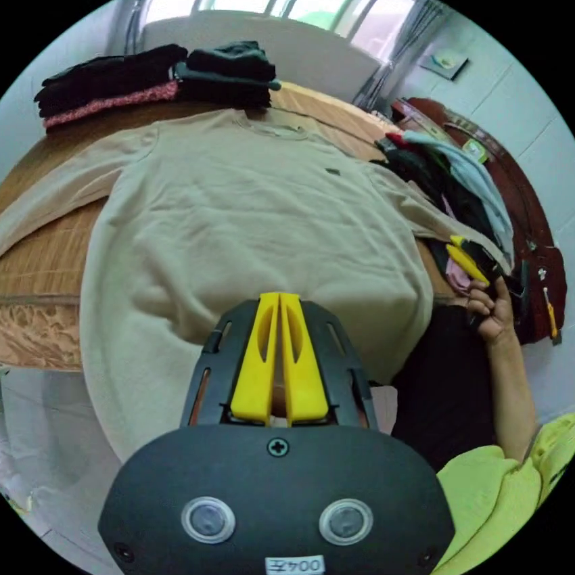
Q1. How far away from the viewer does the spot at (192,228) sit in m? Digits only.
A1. 0.248

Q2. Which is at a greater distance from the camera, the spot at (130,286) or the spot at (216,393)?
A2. spot at (130,286)

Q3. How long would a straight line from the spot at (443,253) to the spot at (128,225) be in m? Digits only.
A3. 0.783

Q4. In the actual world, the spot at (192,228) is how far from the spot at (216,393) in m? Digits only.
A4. 0.249

